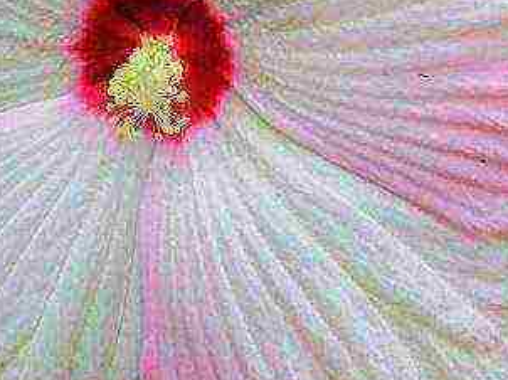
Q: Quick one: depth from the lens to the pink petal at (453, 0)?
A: About 385 mm
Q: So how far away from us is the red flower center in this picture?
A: About 430 mm
